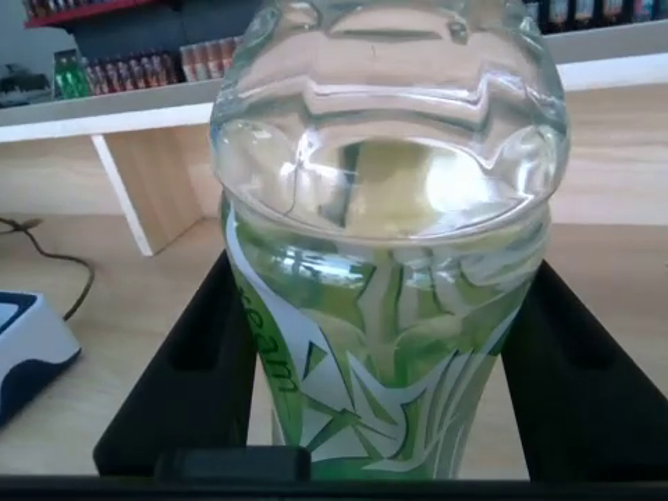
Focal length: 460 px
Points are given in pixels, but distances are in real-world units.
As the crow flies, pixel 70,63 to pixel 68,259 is 197.8 centimetres.
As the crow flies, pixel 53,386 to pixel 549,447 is 40.7 centimetres.
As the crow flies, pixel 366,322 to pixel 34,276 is 60.2 centimetres.
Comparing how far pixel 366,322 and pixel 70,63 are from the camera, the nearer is pixel 366,322.
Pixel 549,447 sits 8.2 centimetres from the camera.
